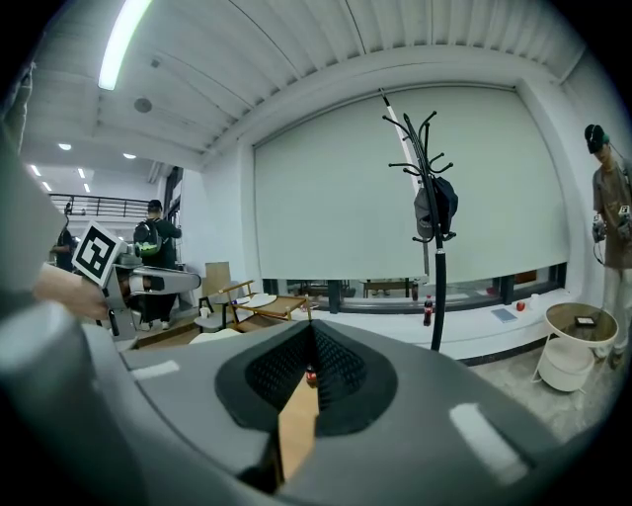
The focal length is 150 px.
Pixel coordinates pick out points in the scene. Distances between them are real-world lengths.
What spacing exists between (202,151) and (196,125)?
2.056 feet

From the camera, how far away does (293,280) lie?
4.992 feet

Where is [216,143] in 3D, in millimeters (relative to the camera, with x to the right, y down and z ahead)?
(-1399, -1448, 1694)

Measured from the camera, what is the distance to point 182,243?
2399mm

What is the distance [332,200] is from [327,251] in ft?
1.513

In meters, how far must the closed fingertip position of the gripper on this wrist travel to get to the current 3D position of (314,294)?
1.598

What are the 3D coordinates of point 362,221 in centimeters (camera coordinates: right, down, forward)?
(40.4, -18.3, 118.8)

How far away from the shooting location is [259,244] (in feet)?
5.597

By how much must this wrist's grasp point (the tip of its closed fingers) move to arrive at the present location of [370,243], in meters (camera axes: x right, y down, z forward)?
(0.469, -0.057, 1.061)

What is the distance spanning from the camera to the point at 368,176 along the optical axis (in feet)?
3.748

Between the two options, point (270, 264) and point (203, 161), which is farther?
point (203, 161)

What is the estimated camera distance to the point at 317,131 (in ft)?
4.340

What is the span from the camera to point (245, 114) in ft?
4.681

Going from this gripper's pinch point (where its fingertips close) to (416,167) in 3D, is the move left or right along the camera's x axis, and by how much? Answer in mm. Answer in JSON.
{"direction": "right", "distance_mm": 523}

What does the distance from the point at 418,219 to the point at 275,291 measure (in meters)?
1.739

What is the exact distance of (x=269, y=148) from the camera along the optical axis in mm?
1609

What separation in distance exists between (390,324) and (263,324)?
1050mm

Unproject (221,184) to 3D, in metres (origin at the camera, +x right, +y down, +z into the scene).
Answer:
(-1.220, -0.793, 1.728)

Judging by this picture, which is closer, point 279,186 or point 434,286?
point 434,286

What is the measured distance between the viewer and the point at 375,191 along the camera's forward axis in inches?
44.41

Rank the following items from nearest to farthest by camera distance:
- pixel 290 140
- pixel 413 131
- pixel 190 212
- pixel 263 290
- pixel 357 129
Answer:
1. pixel 413 131
2. pixel 357 129
3. pixel 290 140
4. pixel 263 290
5. pixel 190 212

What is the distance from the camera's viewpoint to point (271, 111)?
4.172ft

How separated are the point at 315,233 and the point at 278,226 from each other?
0.437 meters

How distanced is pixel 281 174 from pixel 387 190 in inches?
42.73

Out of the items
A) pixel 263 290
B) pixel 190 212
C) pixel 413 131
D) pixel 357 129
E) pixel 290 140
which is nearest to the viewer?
pixel 413 131

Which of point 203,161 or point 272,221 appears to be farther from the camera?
point 203,161

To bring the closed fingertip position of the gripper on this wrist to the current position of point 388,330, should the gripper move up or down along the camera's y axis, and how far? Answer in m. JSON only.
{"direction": "down", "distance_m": 0.588}
